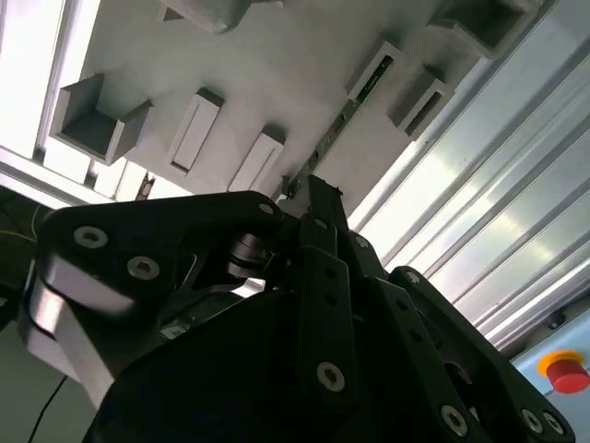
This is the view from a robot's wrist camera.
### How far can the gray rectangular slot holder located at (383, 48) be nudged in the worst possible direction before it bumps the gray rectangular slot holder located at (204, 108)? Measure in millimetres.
77 mm

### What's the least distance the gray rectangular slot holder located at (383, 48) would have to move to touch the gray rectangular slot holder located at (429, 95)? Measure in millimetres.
21 mm

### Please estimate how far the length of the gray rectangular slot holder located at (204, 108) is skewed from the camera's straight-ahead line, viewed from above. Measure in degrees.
30 degrees

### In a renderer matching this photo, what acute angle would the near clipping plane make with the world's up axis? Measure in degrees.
58 degrees

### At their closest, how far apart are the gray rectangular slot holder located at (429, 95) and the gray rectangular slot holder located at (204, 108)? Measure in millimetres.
105 mm

